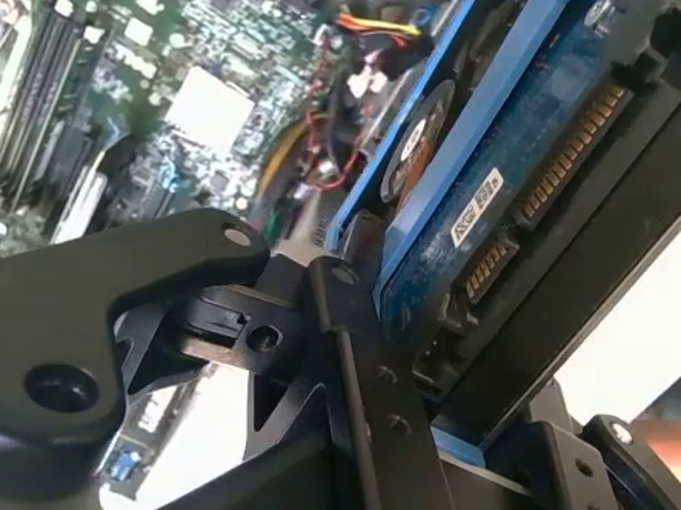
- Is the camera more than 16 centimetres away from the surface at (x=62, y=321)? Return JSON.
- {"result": false}
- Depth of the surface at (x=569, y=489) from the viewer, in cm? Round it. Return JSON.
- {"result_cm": 9}
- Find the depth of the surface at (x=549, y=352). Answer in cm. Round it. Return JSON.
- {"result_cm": 10}
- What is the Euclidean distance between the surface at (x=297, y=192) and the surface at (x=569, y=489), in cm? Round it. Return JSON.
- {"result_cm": 36}
